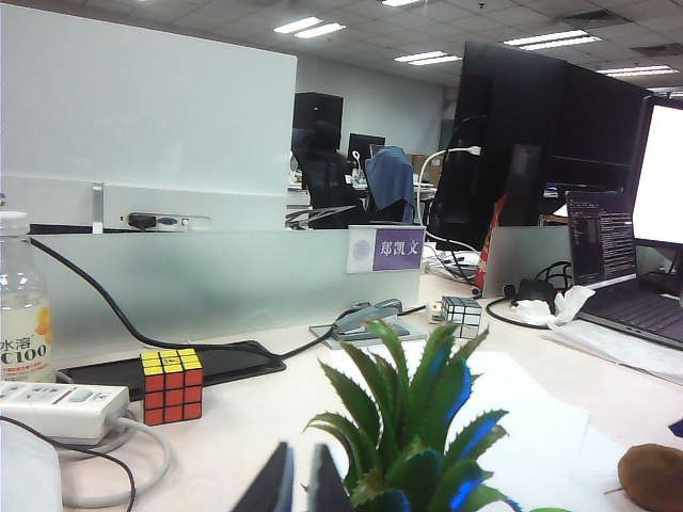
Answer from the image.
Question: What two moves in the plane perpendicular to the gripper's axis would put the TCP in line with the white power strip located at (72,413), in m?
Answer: The sideways and vertical offset from the gripper's axis to the white power strip located at (72,413) is 0.243 m to the left and 0.255 m down.

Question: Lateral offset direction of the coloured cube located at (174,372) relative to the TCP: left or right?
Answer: For the coloured cube located at (174,372), it's left.

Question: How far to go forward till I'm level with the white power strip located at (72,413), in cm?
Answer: The white power strip located at (72,413) is 24.8 cm ahead.

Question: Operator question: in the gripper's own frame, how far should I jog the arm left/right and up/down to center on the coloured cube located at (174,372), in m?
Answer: To center the coloured cube located at (174,372) on the tool axis, the gripper moves 0.174 m to the left and 0.266 m down.

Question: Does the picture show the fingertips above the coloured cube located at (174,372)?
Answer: No.

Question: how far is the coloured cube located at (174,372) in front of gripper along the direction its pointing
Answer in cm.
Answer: Roughly 31.2 cm ahead of the tips.

